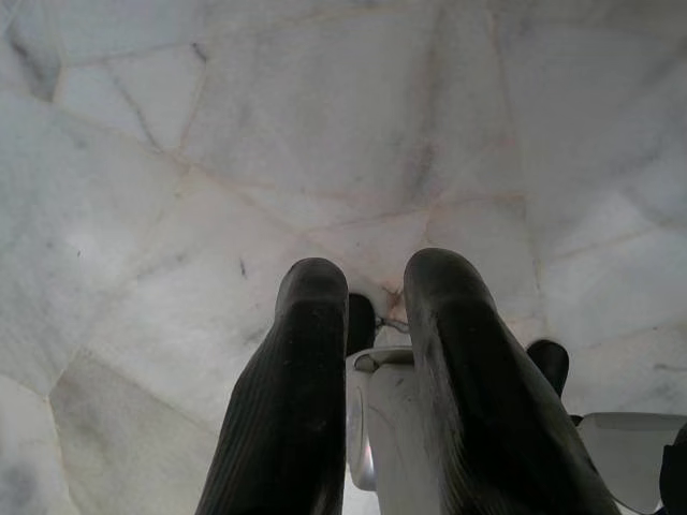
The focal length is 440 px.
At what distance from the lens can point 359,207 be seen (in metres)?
0.642

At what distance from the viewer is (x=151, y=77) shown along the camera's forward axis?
24.90 inches

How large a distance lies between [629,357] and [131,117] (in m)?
0.824

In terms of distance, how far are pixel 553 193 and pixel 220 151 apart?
19.53 inches

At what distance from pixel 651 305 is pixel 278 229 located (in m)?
0.574

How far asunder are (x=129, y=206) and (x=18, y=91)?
22.9 centimetres

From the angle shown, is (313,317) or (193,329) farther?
(193,329)

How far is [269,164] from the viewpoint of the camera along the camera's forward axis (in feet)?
2.093

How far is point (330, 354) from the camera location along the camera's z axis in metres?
0.068

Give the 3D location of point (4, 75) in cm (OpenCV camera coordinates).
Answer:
(-49.7, -26.2, 63.0)

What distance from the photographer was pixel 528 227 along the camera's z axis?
0.653m

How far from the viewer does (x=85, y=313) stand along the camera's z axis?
2.096 ft

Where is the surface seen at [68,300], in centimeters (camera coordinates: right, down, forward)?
(-41.1, 6.5, 63.8)

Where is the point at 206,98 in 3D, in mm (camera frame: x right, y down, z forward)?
(-206, -230, 634)

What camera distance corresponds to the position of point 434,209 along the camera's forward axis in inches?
25.44

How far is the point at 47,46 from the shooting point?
63.0 centimetres

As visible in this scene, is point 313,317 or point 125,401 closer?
point 313,317

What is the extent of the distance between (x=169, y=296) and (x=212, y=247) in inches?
3.79

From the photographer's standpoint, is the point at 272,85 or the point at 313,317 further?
the point at 272,85

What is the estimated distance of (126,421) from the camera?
25.28 inches

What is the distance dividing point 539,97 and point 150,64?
0.575 m
